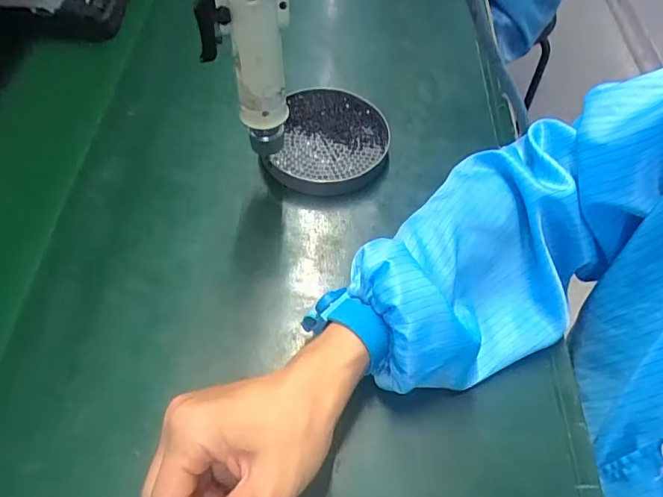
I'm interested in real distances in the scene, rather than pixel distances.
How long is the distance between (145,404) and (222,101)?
279 millimetres

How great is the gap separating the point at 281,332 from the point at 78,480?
0.492 feet

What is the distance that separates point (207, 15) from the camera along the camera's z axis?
279 millimetres

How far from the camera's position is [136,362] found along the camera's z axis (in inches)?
12.81

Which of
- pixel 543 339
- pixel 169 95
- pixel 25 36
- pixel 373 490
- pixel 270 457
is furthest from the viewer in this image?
pixel 25 36

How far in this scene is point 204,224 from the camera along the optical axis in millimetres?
387

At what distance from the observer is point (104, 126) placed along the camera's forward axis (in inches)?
17.46

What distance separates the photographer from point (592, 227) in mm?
309

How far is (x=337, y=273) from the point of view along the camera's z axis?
0.366m

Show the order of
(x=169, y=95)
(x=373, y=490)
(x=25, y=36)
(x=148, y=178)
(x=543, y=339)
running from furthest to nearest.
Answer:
(x=25, y=36)
(x=169, y=95)
(x=148, y=178)
(x=543, y=339)
(x=373, y=490)

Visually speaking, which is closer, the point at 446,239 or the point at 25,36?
the point at 446,239

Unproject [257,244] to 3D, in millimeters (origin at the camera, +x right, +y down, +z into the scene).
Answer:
(-59, -3, 382)

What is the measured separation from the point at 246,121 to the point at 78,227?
0.536 feet

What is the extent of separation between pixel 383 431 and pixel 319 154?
0.758 ft

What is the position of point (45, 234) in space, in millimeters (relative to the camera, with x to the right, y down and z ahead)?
(-229, -11, 385)

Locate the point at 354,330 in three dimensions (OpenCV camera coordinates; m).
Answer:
(0.013, 0.046, 0.274)

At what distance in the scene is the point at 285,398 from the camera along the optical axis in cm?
24.3

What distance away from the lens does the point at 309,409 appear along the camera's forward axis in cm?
24.2

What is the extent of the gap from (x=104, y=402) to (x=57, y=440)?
0.106 ft

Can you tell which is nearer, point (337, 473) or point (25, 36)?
point (337, 473)

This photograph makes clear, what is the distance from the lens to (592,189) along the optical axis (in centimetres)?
29.2

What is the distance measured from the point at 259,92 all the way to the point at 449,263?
0.553 ft

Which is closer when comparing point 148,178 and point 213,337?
point 213,337
